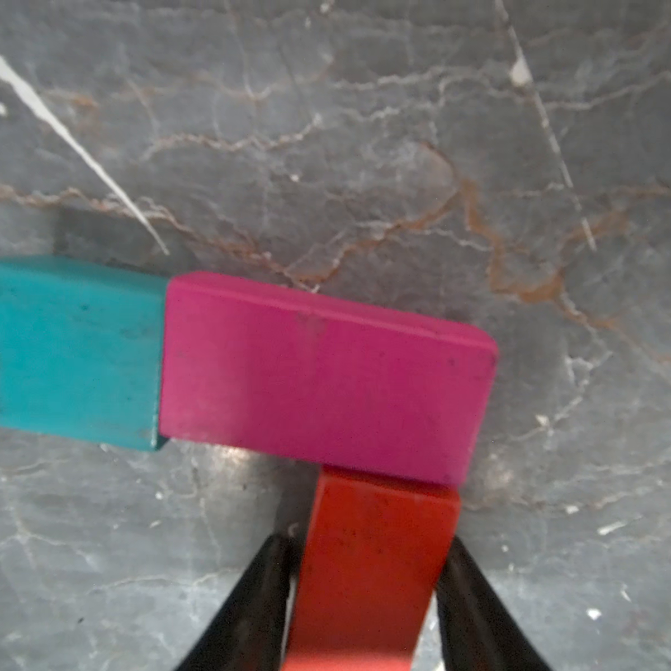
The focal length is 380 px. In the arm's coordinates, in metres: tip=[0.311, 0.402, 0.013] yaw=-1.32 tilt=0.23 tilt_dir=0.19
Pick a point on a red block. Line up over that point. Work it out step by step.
Red block: at (374, 558)
Where the gripper would land: (373, 550)
Offset right in the picture ≈ 0.000 m
Offset up in the picture ≈ 0.011 m, after correcting for the viewing angle (in raw pixels, the point is below the landing spot)
Picture right, in the arm's axes = (cos(yaw), sin(yaw)) = (cos(-1.32), sin(-1.32)) = (0.248, -0.969)
Picture up, in the arm's axes = (-sin(yaw), cos(yaw)) = (0.969, 0.248)
Move = offset right × picture right + offset up × picture up = 0.000 × (0.248, -0.969) + 0.011 × (0.969, 0.248) = (0.011, 0.003) m
Target = tip + move = (0.311, 0.402) + (0.011, 0.003) = (0.322, 0.405) m
Distance to move = √(0.011² + 0.003²) = 0.011 m
Lined up before the move (within 0.02 m)? 0.011 < 0.02, so yes
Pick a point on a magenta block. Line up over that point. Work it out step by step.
Magenta block: at (322, 377)
Where the gripper would land: (373, 550)
Offset right in the picture ≈ -0.010 m
Offset up in the picture ≈ 0.048 m
Picture right, in the arm's axes = (cos(yaw), sin(yaw)) = (cos(-1.32), sin(-1.32)) = (0.248, -0.969)
Picture up, in the arm's axes = (-sin(yaw), cos(yaw)) = (0.969, 0.248)
Move = offset right × picture right + offset up × picture up = -0.010 × (0.248, -0.969) + 0.048 × (0.969, 0.248) = (0.044, 0.022) m
Target = tip + move = (0.311, 0.402) + (0.044, 0.022) = (0.355, 0.424) m
Distance to move = √(0.044² + 0.022²) = 0.049 m
Lined up before the move (within 0.02 m)? 0.049 ≥ 0.02, so no
